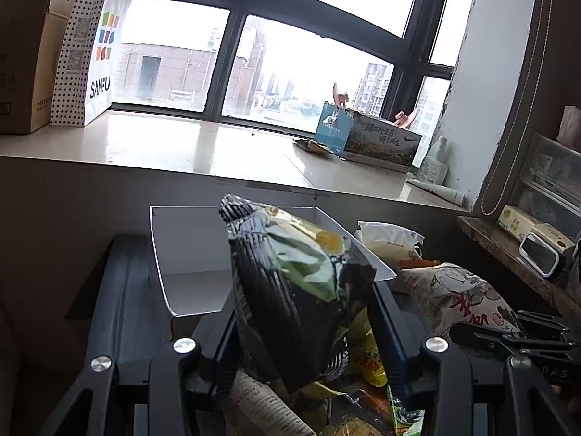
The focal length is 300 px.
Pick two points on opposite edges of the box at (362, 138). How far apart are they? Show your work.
Real size ~ 37.4 cm
Edges: (318, 124), (414, 155)
Size in the image = sqrt((414 - 318)**2 + (155 - 124)**2) = 101 px
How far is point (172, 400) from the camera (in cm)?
5.2
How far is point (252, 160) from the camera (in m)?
0.65
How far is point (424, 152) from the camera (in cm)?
110.0
